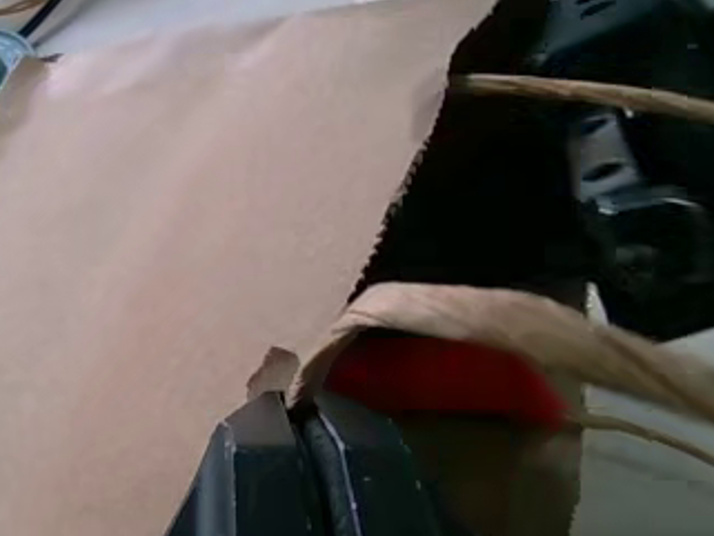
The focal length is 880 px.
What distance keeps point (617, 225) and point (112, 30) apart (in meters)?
0.370

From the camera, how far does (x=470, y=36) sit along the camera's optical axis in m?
0.162

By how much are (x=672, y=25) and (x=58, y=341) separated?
115mm

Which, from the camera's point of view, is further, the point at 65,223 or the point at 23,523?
the point at 65,223

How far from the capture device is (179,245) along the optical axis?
0.531ft

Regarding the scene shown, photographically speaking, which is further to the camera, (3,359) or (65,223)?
(65,223)

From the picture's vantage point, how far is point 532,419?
143 millimetres

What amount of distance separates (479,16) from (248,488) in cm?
11.7

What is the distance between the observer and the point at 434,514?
69 mm

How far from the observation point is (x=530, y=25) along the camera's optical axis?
0.539 feet

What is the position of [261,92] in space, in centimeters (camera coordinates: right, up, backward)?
(-2.0, 3.6, -18.7)

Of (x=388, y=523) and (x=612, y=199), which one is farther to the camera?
(x=612, y=199)

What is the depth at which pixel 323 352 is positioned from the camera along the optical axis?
100mm

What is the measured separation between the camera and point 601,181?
14.4 centimetres

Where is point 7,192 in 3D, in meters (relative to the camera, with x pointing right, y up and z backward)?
(-0.084, 0.019, -0.206)

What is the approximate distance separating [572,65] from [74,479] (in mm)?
102

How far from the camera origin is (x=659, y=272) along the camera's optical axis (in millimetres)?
146
